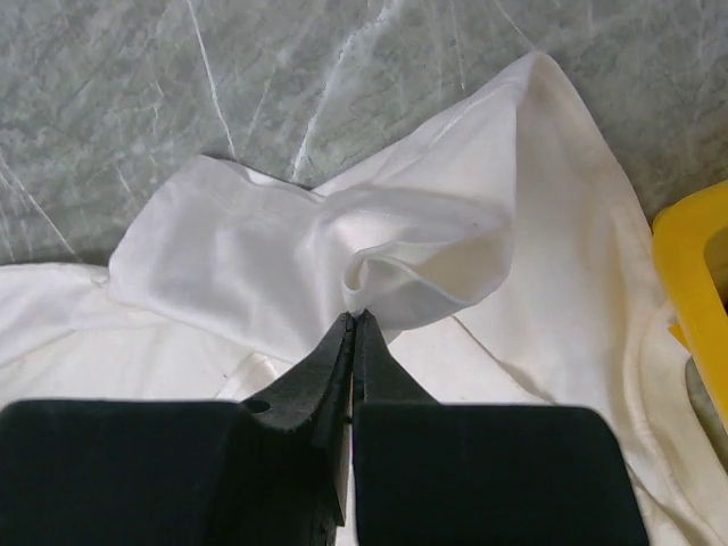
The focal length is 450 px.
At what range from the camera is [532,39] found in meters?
0.189

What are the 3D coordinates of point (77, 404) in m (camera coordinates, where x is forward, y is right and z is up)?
(0.035, -0.023, -0.011)

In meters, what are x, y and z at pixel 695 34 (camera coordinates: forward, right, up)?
(0.175, 0.128, 0.093)

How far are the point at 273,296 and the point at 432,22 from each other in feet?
0.480

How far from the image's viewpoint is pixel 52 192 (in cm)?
27.2

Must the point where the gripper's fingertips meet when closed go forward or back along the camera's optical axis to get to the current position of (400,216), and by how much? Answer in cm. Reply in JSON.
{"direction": "forward", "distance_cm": 2.6}

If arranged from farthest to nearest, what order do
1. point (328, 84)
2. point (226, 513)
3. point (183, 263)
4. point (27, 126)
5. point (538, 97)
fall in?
point (27, 126)
point (183, 263)
point (328, 84)
point (538, 97)
point (226, 513)

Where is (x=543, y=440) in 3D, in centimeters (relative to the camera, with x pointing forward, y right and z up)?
(3.2, 1.2, -1.2)

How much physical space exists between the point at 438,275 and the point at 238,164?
0.140 m

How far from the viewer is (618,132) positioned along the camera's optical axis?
191mm

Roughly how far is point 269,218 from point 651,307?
0.191 metres

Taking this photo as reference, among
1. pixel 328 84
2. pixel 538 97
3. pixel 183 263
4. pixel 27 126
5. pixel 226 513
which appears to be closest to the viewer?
pixel 226 513

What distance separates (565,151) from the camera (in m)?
0.197

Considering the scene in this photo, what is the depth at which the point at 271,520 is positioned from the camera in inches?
1.80

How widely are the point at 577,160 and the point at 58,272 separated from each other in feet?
0.989

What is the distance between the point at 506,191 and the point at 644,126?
0.073 m

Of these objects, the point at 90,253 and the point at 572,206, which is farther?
the point at 90,253

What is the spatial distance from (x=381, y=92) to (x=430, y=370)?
144mm

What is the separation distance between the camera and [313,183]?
230 mm

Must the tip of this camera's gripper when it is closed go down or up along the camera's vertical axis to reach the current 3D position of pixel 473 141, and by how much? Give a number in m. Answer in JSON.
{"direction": "up", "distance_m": 0.070}

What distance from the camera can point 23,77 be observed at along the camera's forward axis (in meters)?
0.255

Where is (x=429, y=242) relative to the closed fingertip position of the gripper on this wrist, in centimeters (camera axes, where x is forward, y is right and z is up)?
(0.9, 2.5, 2.8)

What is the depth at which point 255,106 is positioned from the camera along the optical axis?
22.6cm

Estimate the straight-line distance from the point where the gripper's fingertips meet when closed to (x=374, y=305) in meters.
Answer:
0.009

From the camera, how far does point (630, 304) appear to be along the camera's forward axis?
0.208m

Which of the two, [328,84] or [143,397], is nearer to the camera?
[328,84]

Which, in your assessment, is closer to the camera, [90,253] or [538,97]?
[538,97]
